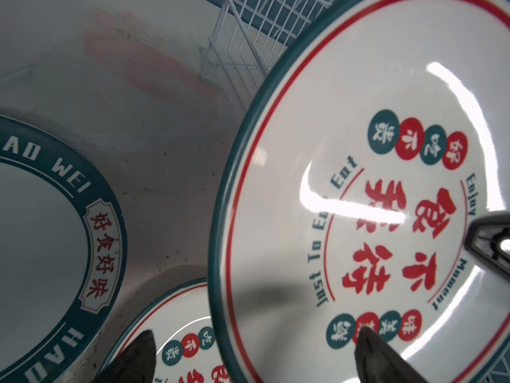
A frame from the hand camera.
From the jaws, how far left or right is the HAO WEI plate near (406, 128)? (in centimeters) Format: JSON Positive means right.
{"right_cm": 7.2}

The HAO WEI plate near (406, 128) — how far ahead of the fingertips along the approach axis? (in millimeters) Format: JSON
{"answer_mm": 50}

